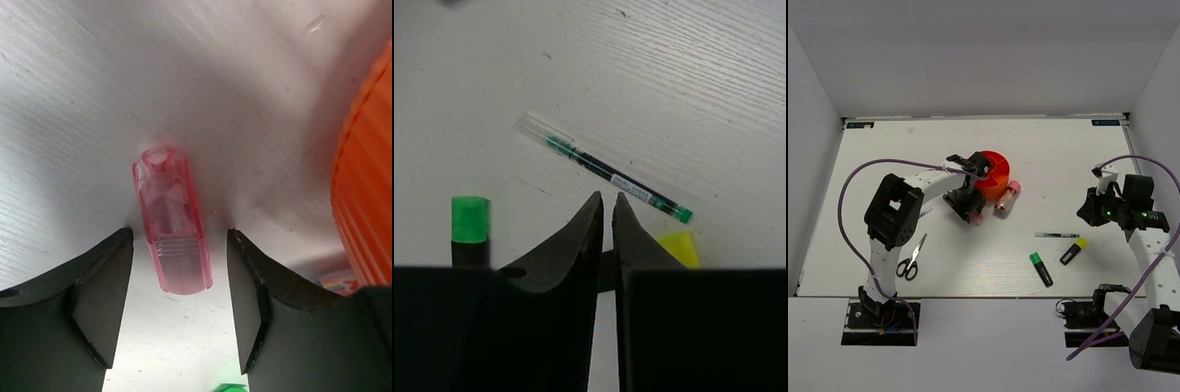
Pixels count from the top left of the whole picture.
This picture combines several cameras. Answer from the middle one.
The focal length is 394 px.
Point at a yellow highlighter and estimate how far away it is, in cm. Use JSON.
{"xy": [680, 247], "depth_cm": 25.5}
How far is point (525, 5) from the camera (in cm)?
28.7
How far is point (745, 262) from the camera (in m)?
0.256
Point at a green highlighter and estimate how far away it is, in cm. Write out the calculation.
Pixel: (469, 220)
Endpoints: (451, 232), (489, 232)
Span in the image = 489 - 451 = 38 px
Physical span ~ 2.7 cm
Distance from the camera = focal length * physical span / span in the image = 394 * 2.7 / 38 = 28.0 cm
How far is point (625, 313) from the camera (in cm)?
3.1
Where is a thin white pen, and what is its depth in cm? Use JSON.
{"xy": [605, 169], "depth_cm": 27.5}
